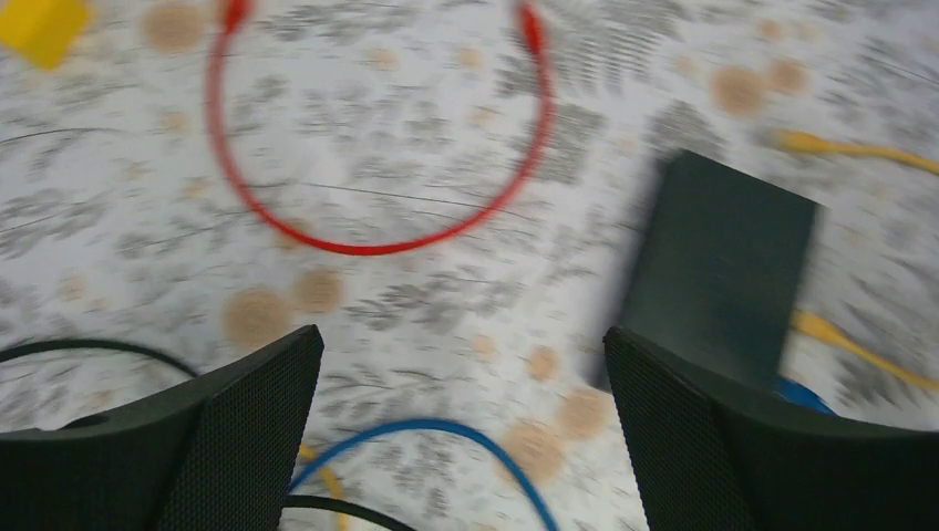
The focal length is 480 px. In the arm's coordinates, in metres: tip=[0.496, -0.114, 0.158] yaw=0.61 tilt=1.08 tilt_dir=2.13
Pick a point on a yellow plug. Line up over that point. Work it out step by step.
Yellow plug: pixel (40, 22)
Going straight down, the gripper lands at: (446, 349)
Offset right in the picture ≈ -0.243 m
Offset up in the picture ≈ 0.190 m
Picture right, in the arm's axes = (cos(yaw), sin(yaw)) = (cos(0.61), sin(0.61)) = (0.820, 0.573)
Picture up, in the arm's axes = (-sin(yaw), cos(yaw)) = (-0.573, 0.820)
Move = offset right × picture right + offset up × picture up = -0.243 × (0.820, 0.573) + 0.190 × (-0.573, 0.820) = (-0.308, 0.017) m
New position = tip + move = (0.496, -0.114) + (-0.308, 0.017) = (0.188, -0.097) m
Length of the move = √((-0.308)² + 0.017²) = 0.308 m
Lined up to begin with (within 0.02 m)? 0.308 ≥ 0.02, so no
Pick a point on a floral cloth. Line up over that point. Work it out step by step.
Floral cloth: pixel (380, 91)
Going straight down, the gripper lands at: (446, 349)
Offset right in the picture ≈ -0.045 m
Offset up in the picture ≈ 0.168 m
Picture right, in the arm's axes = (cos(yaw), sin(yaw)) = (cos(0.61), sin(0.61)) = (0.820, 0.573)
Picture up, in the arm's axes = (-sin(yaw), cos(yaw)) = (-0.573, 0.820)
Move = offset right × picture right + offset up × picture up = -0.045 × (0.820, 0.573) + 0.168 × (-0.573, 0.820) = (-0.133, 0.112) m
New position = tip + move = (0.496, -0.114) + (-0.133, 0.112) = (0.363, -0.002) m
Length of the move = √((-0.133)² + 0.112²) = 0.174 m
Lined up to begin with (within 0.02 m)? 0.174 ≥ 0.02, so no
